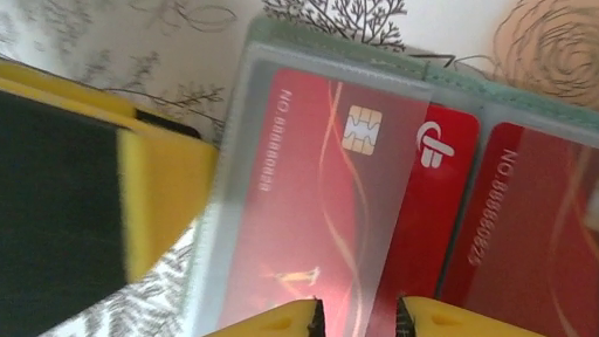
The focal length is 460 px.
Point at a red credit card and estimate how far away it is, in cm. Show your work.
Location: (449, 132)
Edge pixels: (386, 263), (437, 277)
Size in the image = sqrt((437 - 386)**2 + (277 - 263)**2) = 53 px
Physical size ~ 1.2 cm
Distance = focal length * physical size / size in the image = 460 * 1.2 / 53 = 10.4 cm
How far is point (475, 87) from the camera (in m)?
0.113
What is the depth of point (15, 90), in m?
0.097
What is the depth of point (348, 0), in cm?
12.7
